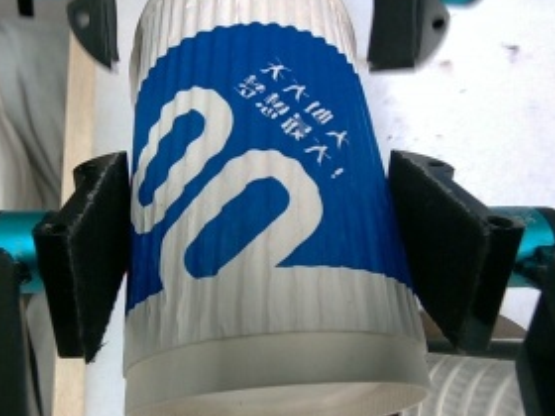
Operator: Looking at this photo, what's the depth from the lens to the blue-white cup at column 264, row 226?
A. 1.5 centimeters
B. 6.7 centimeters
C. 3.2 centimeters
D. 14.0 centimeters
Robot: B
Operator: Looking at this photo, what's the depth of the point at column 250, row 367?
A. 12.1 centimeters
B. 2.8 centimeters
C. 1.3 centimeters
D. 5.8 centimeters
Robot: D
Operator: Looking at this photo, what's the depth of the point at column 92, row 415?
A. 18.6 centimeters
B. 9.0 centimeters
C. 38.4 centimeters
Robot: A
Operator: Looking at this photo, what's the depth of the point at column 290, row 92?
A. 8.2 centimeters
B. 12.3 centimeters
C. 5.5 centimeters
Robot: A
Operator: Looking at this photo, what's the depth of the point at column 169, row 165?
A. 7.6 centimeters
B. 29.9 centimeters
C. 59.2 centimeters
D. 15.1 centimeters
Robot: A
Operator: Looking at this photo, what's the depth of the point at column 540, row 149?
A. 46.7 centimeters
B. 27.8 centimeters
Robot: B
